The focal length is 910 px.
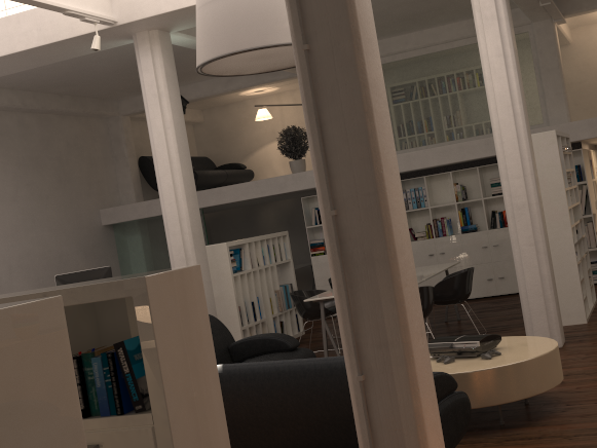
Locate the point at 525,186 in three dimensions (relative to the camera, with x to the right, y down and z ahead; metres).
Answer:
(2.75, -0.45, 10.93)

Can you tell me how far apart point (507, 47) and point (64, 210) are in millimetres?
10724

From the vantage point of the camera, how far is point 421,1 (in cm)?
1516

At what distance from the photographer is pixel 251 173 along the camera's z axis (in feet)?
76.0

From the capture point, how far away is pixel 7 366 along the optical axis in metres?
3.35

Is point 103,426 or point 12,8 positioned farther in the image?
point 12,8

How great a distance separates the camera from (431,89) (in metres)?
17.9

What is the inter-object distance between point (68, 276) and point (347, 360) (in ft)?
33.2

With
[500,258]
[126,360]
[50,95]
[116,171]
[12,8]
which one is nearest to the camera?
[126,360]

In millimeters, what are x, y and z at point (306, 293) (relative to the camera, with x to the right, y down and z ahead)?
(129, 1063, 13982)

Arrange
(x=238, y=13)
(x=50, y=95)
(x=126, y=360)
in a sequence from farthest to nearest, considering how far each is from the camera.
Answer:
1. (x=50, y=95)
2. (x=238, y=13)
3. (x=126, y=360)

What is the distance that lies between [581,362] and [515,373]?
2.66m

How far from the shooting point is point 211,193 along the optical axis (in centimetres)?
1870

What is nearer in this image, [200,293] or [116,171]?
[200,293]

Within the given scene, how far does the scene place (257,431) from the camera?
633 cm

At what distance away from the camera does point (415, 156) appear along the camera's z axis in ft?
55.9

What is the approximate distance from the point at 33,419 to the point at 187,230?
9363mm

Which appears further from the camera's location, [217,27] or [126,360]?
[217,27]

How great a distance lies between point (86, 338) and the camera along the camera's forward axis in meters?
4.83

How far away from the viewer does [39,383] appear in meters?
3.50

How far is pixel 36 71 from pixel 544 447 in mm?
11797

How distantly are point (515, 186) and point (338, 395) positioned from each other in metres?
5.86

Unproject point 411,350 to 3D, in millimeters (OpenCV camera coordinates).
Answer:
(634, 711, 5092)
